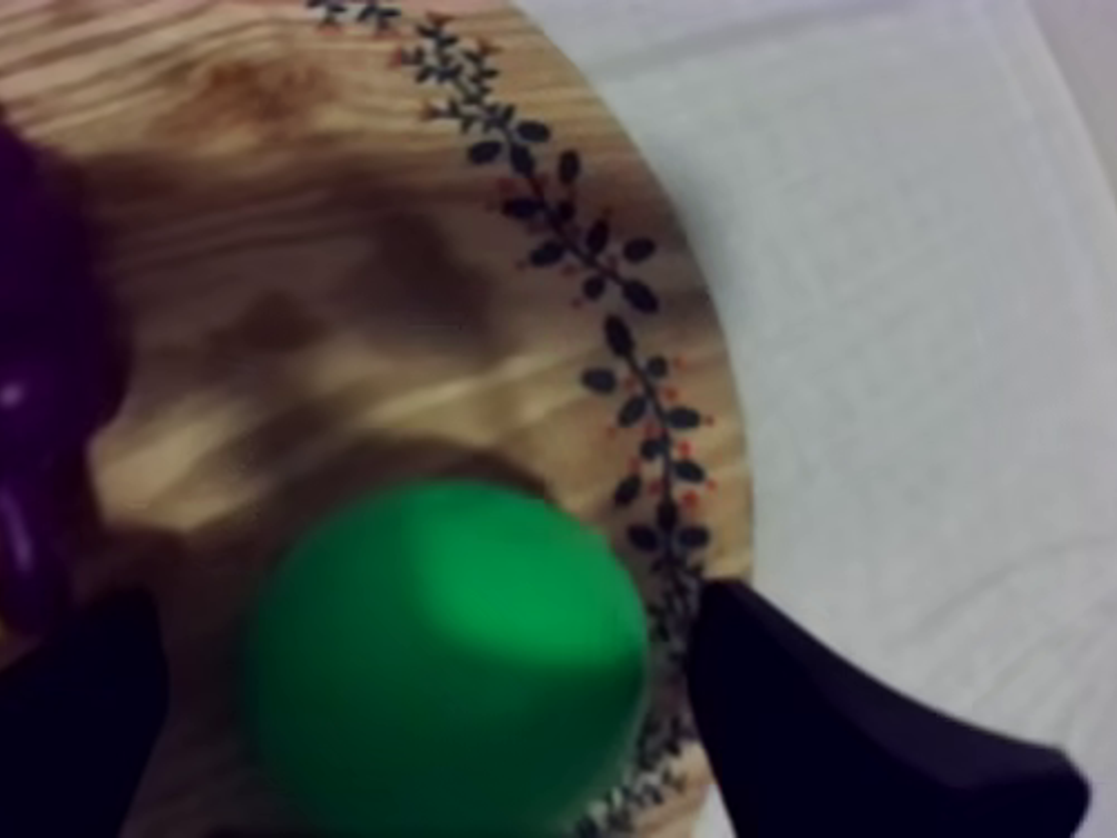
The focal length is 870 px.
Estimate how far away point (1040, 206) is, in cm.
22.6
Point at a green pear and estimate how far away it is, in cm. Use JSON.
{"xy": [447, 660], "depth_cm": 11.2}
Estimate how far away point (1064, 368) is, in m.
0.23
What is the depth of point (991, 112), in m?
0.22
